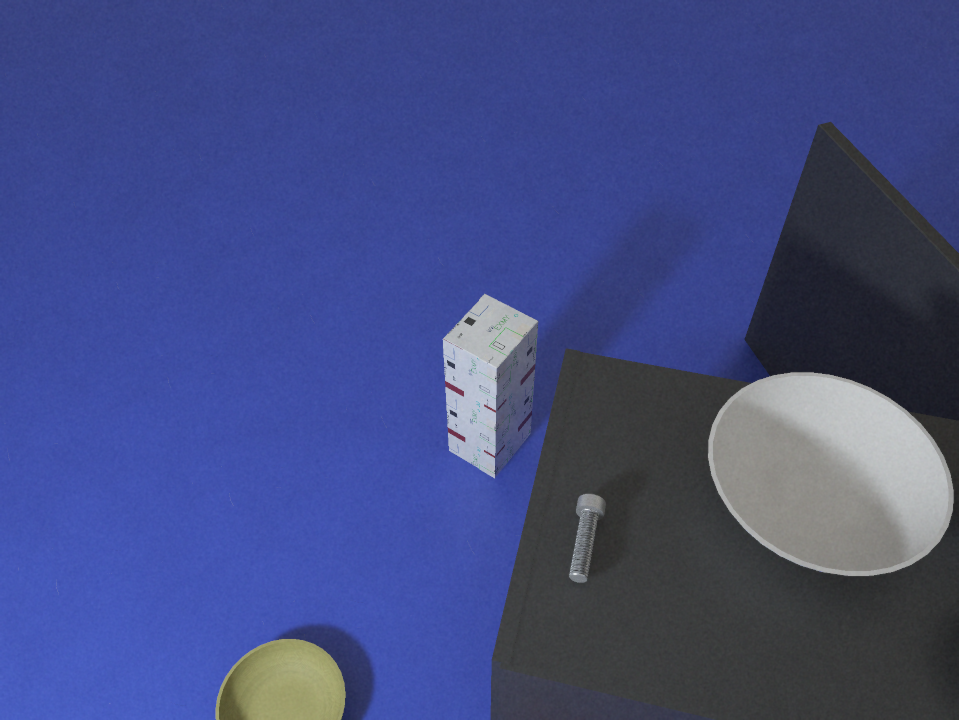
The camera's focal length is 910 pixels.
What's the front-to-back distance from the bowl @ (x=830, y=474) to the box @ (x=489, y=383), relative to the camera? about 0.252 m
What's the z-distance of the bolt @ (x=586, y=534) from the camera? about 0.584 m
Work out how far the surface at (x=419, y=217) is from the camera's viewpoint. about 1.267 m
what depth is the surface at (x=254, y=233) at about 1.248 m
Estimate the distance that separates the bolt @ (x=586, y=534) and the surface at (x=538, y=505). about 0.043 m
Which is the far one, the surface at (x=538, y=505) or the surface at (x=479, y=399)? the surface at (x=479, y=399)
